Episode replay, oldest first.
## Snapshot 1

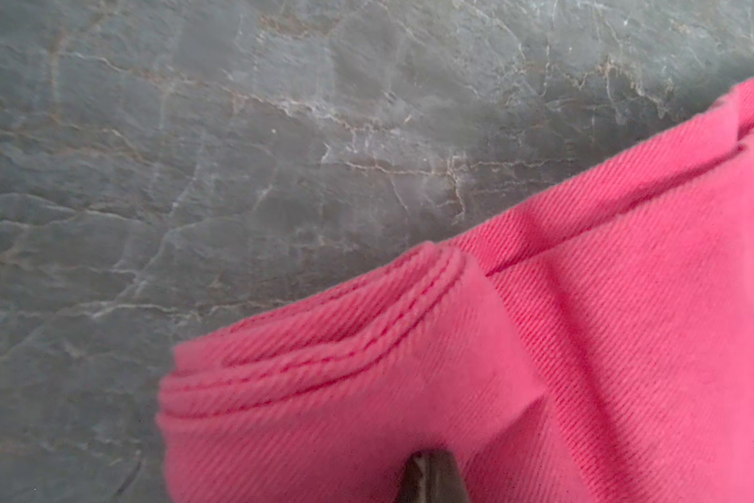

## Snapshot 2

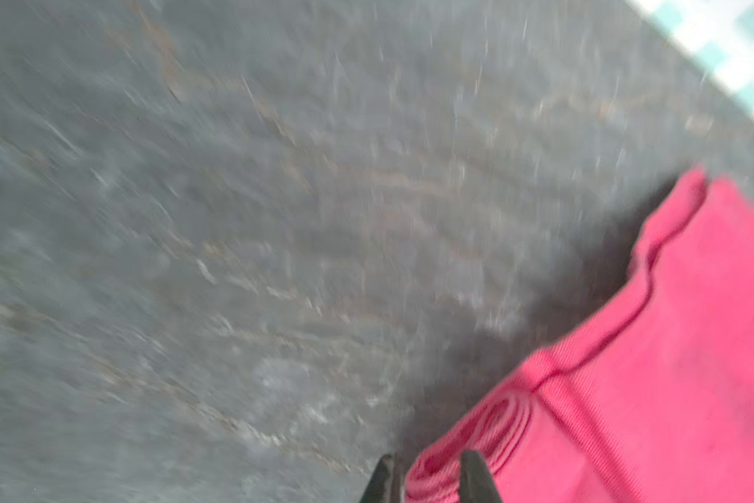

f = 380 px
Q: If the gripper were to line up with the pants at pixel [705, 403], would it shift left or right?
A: Right
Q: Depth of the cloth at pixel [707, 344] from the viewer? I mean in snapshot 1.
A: Around 125 millimeters
